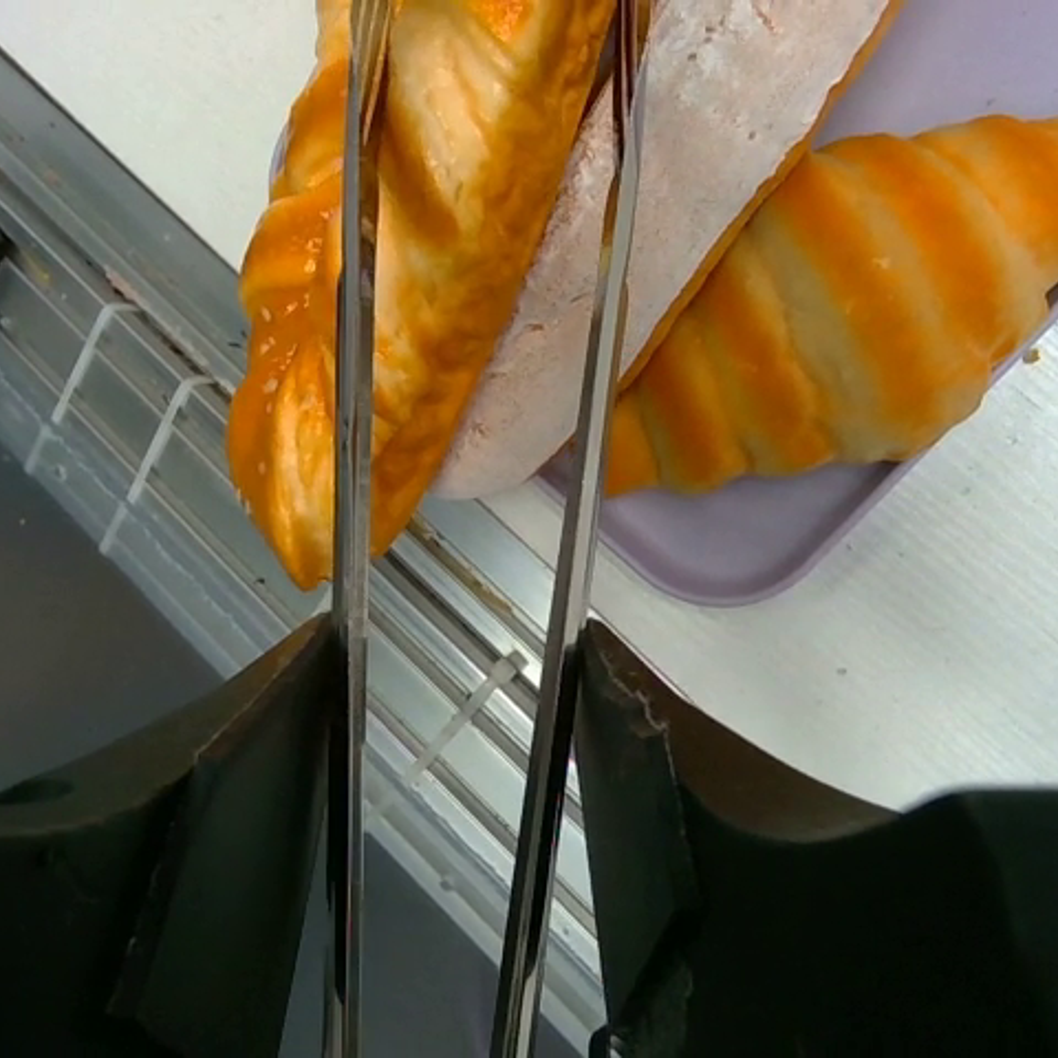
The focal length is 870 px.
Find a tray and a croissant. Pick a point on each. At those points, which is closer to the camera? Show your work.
Tray: at (957, 60), depth ~ 21.9 cm
Croissant: at (898, 265), depth ~ 19.1 cm
Depths: 19.1 < 21.9
Closer to the camera: croissant
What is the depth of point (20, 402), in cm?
38.5
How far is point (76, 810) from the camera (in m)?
0.07
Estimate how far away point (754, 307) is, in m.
0.21
